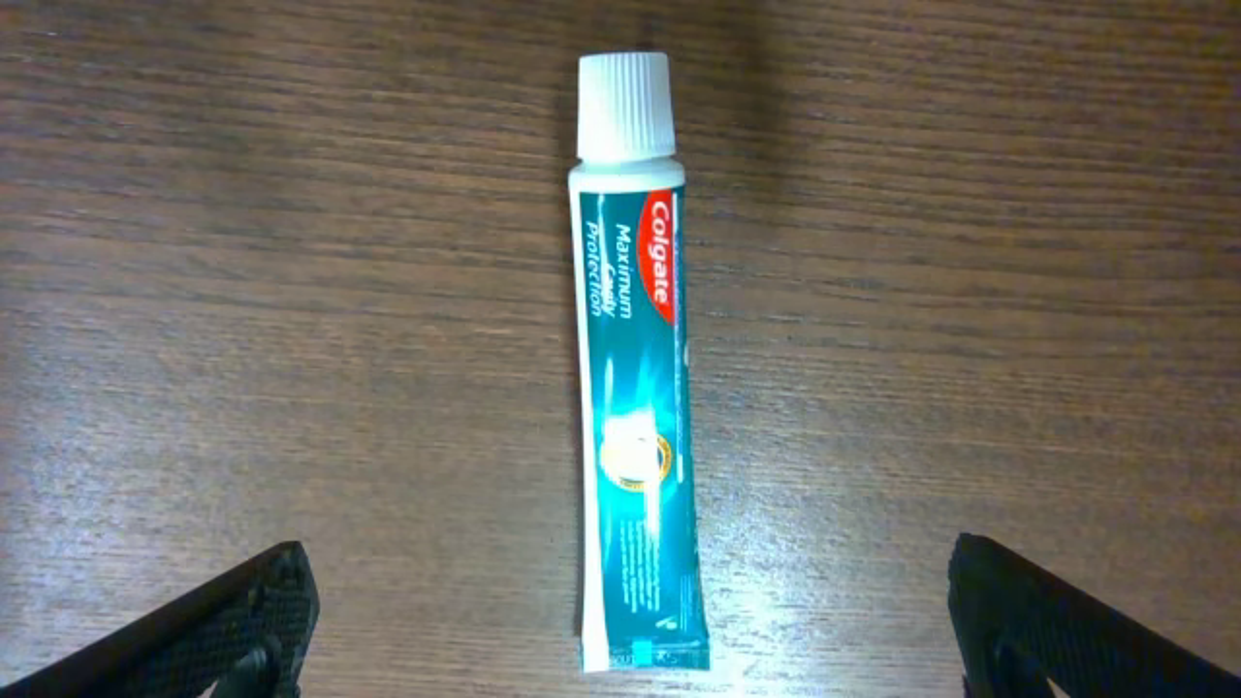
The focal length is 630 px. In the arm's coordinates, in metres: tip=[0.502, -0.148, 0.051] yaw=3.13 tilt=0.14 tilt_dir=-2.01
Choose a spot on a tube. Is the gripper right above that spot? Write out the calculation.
Tube: at (644, 621)
Where the gripper would land: (604, 459)
Gap right in the picture ~ 0.011 m
Gap up in the picture ~ -0.047 m
Picture right, in the arm's axes = (cos(yaw), sin(yaw)) = (cos(3.13), sin(3.13)) = (-1.000, 0.012)
Picture up, in the arm's axes = (-sin(yaw), cos(yaw)) = (-0.012, -1.000)
Move = gap right * picture right + gap up * picture up = 0.011 * (-1.000, 0.012) + (-0.047) * (-0.012, -1.000) = (-0.010, 0.047) m
Goal = tip + move = (0.502, -0.148) + (-0.010, 0.047) = (0.492, -0.101) m
Length of the move = sqrt((-0.010)**2 + 0.047**2) = 0.048 m
Lined up (within 0.02 m)? 0.048 >= 0.02, so no
